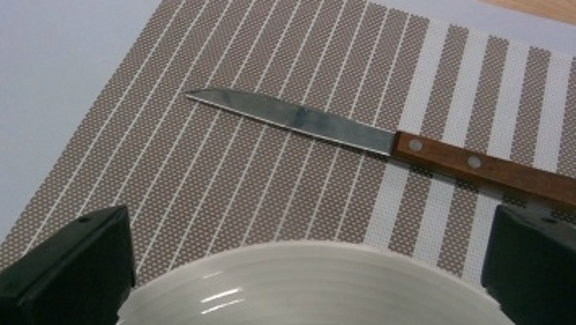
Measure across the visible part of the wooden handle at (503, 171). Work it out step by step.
Real span ≈ 1.4 cm
Opposite edges: (499, 189), (507, 161)
Span in the image = √((507 − 499)² + (189 − 161)²) = 29 px
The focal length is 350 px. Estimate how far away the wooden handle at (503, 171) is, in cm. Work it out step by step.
Distance = focal length × real span ÷ span in the image = 350 × 1.4 ÷ 29 = 16.9 cm
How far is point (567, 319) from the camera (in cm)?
6.9
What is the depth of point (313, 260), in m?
0.122
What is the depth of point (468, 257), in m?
0.157
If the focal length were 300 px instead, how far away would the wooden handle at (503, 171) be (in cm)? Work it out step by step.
Distance = focal length × real span ÷ span in the image = 300 × 1.4 ÷ 29 = 14.5 cm
